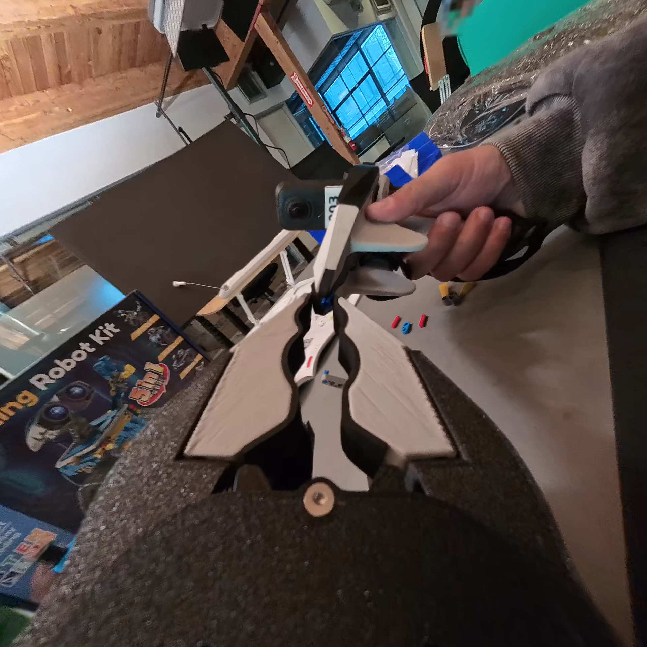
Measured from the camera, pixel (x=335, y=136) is 4.13 m away.
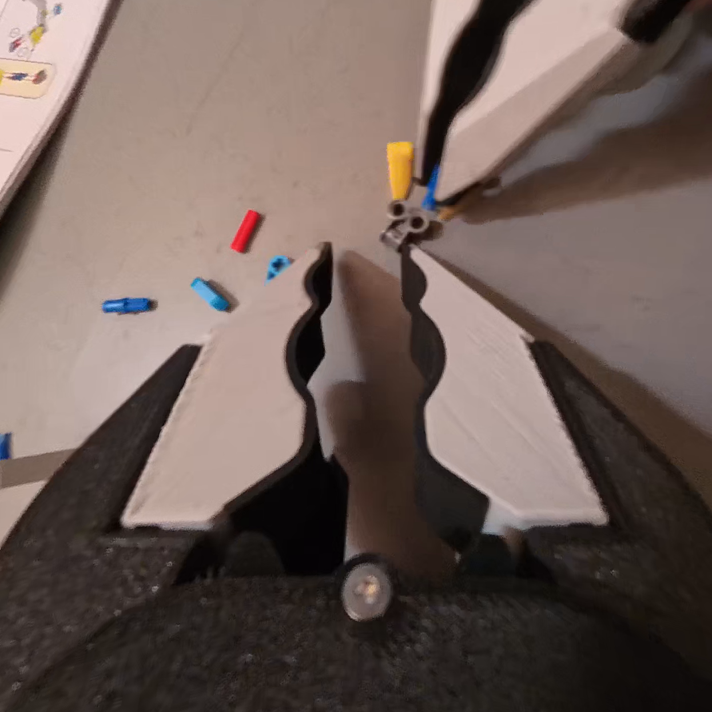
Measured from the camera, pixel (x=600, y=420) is 0.08 m away.
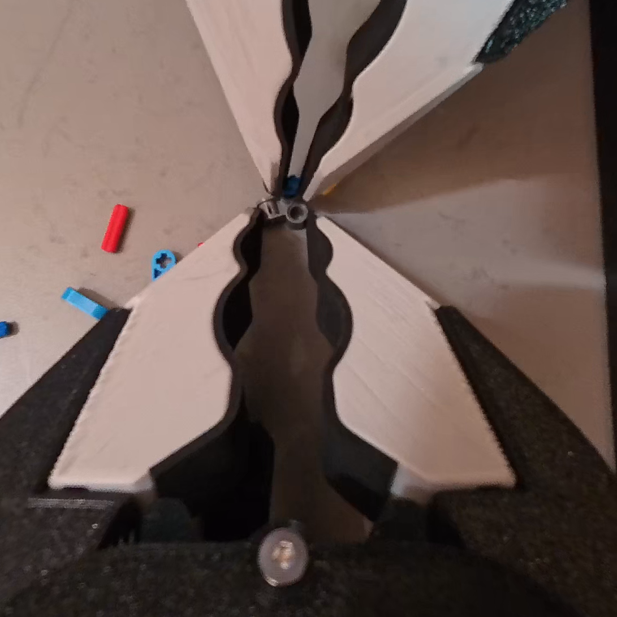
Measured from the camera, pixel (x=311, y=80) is 0.16 m away.
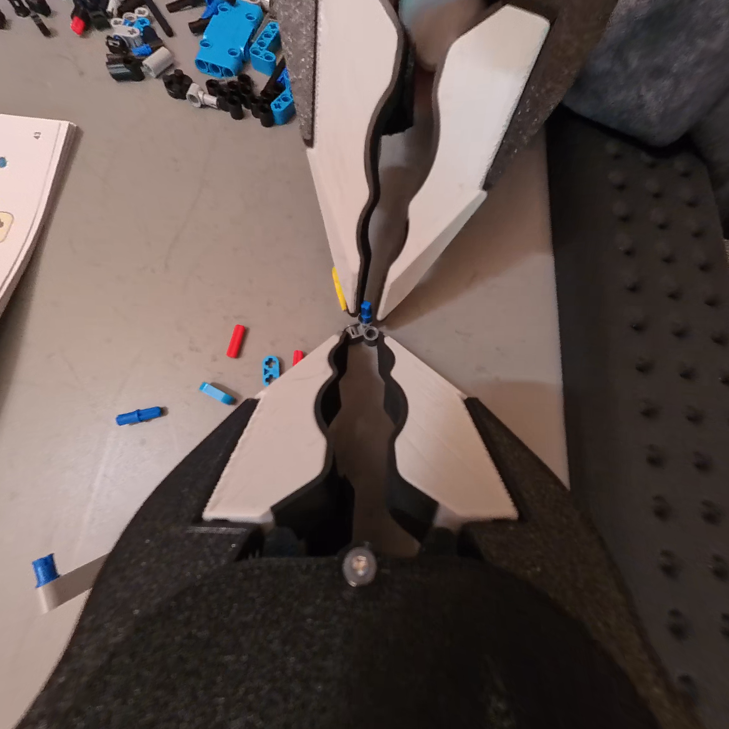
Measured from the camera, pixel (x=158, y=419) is 0.14 m away.
